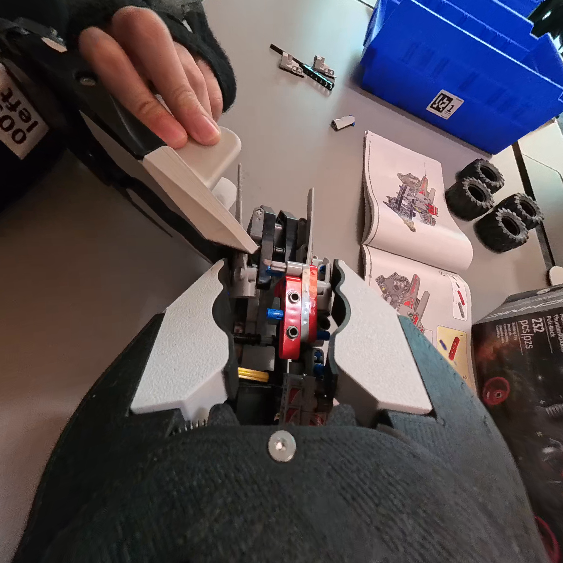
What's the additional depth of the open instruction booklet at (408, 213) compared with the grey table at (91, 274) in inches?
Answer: 3.6 inches
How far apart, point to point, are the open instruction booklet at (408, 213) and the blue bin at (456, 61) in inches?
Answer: 9.4 inches
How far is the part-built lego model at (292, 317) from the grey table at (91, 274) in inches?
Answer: 6.3 inches
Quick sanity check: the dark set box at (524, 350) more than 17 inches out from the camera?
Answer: no
